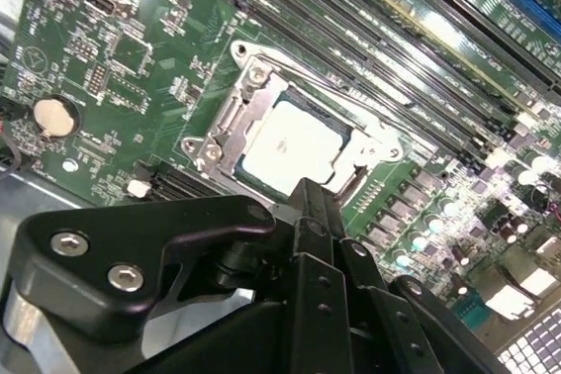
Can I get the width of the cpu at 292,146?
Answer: 4.5 centimeters.
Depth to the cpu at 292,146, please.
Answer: 20.4 centimeters.
